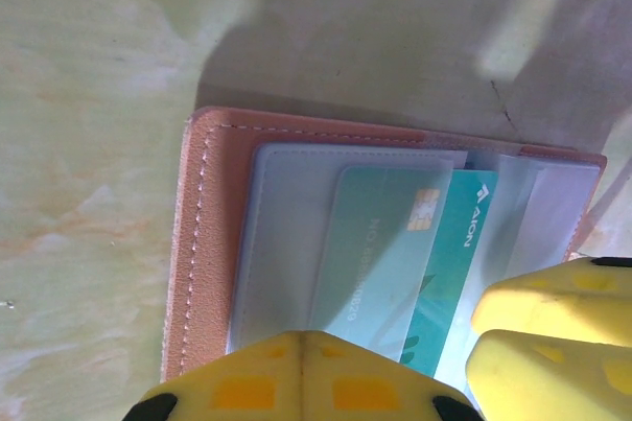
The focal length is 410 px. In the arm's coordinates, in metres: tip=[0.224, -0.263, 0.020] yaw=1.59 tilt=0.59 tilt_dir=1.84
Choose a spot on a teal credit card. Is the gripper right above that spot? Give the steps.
Teal credit card: at (449, 261)
Where the gripper would land: (300, 325)
Offset right in the image ≈ 0.051 m
Offset up in the image ≈ 0.001 m
Image right, in the arm's axes = (cos(yaw), sin(yaw)) = (cos(1.59), sin(1.59)) = (-0.019, 1.000)
Image up, in the arm's axes = (-sin(yaw), cos(yaw)) = (-1.000, -0.019)
Move = offset right × image right + offset up × image up = 0.051 × (-0.019, 1.000) + 0.001 × (-1.000, -0.019) = (-0.002, 0.051) m
New position = tip + move = (0.224, -0.263) + (-0.002, 0.051) = (0.222, -0.212) m
Length of the move = √((-0.002)² + 0.051²) = 0.051 m
Lined up (within 0.02 m)? 0.051 ≥ 0.02, so no
